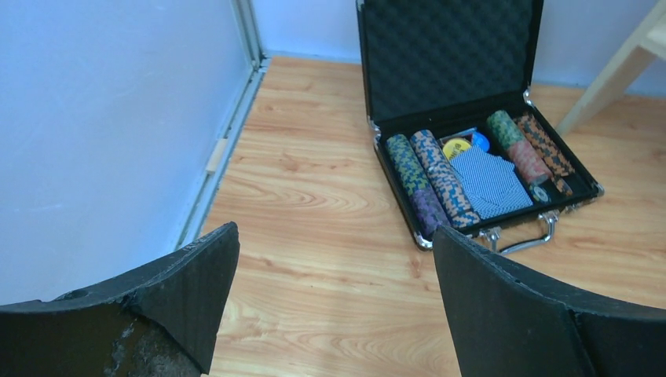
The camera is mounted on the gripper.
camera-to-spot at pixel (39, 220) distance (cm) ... 33
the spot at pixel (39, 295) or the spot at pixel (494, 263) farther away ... spot at pixel (39, 295)
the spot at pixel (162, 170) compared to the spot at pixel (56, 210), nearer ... spot at pixel (56, 210)
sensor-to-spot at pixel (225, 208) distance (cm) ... 53
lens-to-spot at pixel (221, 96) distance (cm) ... 65
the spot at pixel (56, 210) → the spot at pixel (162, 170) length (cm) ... 17
